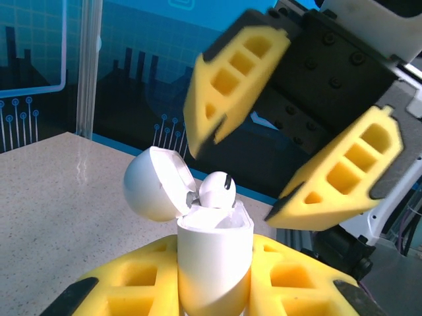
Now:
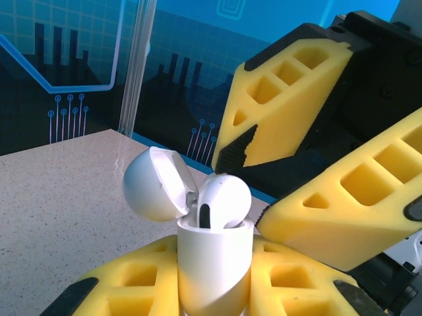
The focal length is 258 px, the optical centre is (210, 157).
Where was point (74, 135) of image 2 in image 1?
[26, 143]
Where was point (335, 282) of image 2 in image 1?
on the gripper
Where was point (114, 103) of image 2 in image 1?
[68, 104]
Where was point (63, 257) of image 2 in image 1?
[23, 278]
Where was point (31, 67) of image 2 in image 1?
out of view
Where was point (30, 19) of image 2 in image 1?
out of view
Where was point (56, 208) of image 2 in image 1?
[10, 225]
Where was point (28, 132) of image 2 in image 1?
out of view
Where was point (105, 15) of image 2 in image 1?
[45, 8]
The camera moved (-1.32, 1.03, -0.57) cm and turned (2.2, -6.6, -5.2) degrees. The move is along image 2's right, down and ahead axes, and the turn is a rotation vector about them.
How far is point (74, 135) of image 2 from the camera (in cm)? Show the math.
Same point in image 1: (26, 143)
Lens distortion: small
Without the rotation = (26, 143) rotated by (-2.2, 6.6, 5.2) degrees = (69, 139)
Disparity in x = 69 − 74 = -5 px, too small to triangulate
Depth ≈ 75.4 cm
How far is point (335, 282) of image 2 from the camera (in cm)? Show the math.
Same point in image 1: it moves with the camera, so can't triangulate
Depth ≈ 6.1 cm
